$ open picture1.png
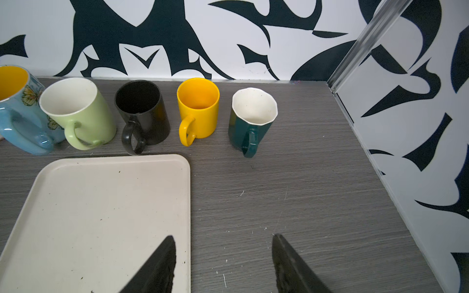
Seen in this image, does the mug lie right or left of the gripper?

left

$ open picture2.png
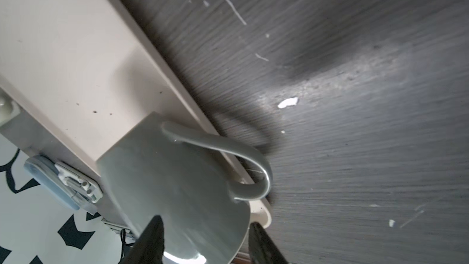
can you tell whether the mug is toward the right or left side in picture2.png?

left

